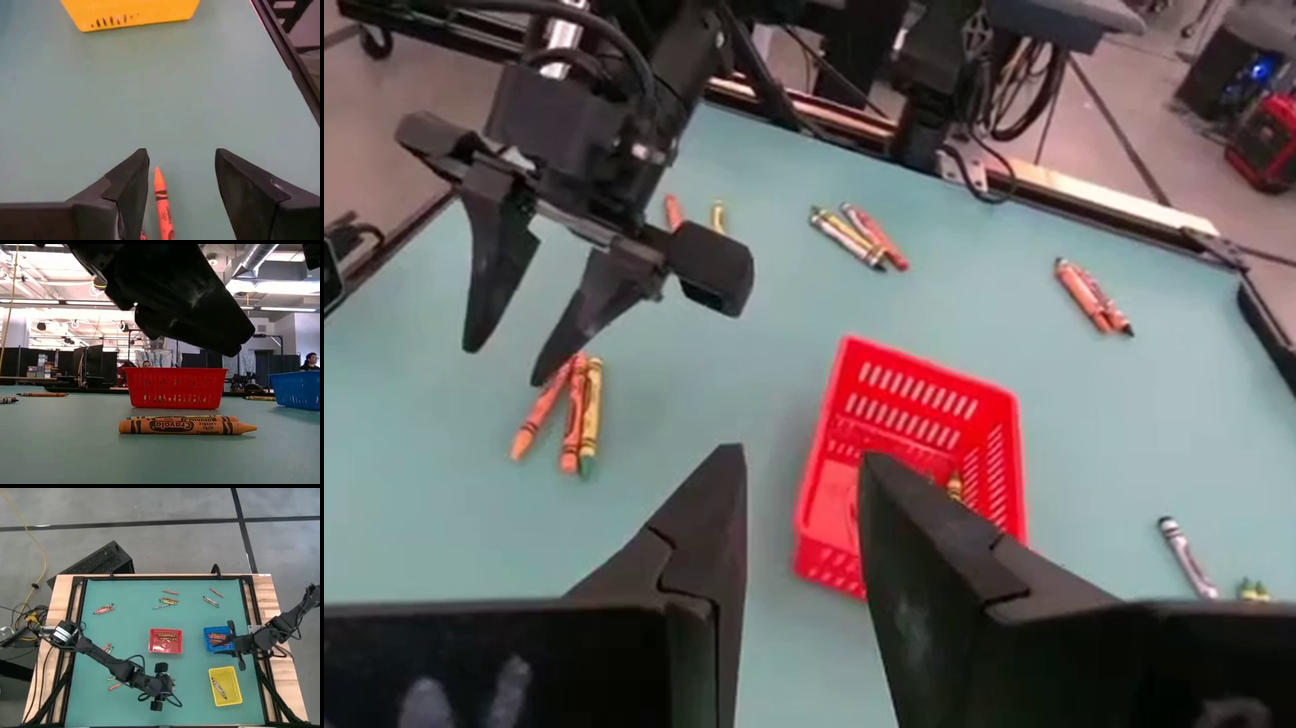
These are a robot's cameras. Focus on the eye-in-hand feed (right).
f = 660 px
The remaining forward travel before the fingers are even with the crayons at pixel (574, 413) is 0.252m.
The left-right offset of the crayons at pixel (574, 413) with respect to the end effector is 0.111m to the left.
